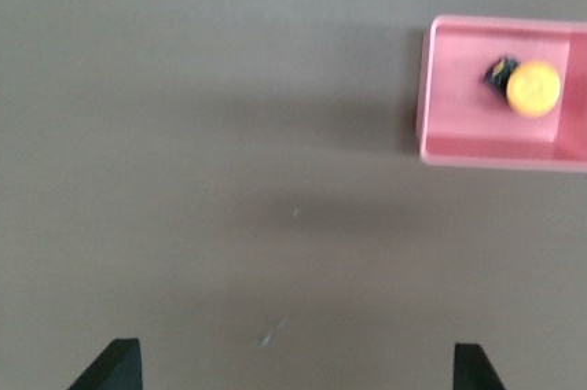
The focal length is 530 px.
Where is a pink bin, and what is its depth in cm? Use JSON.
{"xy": [466, 125], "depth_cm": 47.7}
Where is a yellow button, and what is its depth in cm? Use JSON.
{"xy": [534, 84], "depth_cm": 38.9}
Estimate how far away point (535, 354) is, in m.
0.532
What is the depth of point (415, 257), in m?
0.505
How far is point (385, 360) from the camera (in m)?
0.530
